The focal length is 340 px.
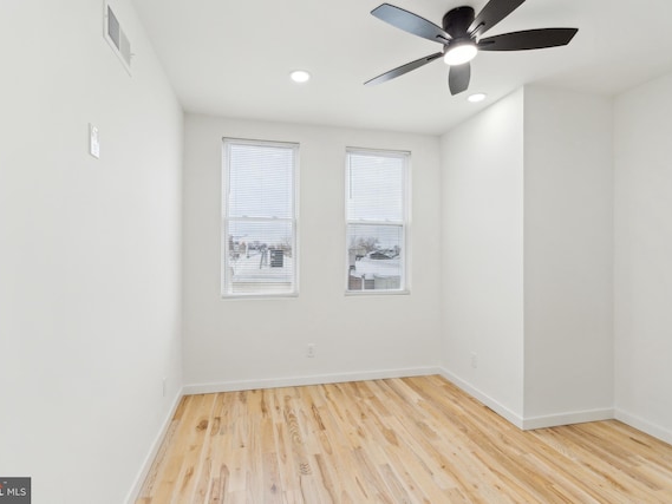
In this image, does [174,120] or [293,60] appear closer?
[293,60]

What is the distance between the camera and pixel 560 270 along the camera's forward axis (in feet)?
9.39

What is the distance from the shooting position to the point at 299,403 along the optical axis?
10.4ft

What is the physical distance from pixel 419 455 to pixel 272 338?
5.80 ft

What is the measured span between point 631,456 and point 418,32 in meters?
3.05

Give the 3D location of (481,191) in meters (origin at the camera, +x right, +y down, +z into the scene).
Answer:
(1.38, -0.58, 3.32)

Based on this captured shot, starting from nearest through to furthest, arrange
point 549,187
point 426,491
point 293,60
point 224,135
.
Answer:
point 426,491 < point 293,60 < point 549,187 < point 224,135

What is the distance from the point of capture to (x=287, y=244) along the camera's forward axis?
3.68 meters

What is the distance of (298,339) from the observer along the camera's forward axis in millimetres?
3596

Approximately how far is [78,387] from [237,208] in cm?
244

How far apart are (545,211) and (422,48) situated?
1.61 m

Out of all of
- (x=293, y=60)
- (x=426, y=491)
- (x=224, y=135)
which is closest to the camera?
(x=426, y=491)

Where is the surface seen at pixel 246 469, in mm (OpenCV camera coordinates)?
(-574, 1382, 2173)

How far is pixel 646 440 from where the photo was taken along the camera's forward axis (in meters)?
2.61

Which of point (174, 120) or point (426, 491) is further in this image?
point (174, 120)

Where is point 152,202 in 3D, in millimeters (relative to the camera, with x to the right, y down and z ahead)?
(-1240, -336, 2291)

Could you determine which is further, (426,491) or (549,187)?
(549,187)

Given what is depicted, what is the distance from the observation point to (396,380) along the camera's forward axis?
3760 millimetres

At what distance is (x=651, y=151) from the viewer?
8.91ft

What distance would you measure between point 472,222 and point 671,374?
1838 millimetres

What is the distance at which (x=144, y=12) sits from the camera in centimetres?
192

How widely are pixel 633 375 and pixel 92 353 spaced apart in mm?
3750

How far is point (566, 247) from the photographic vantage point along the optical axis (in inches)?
113
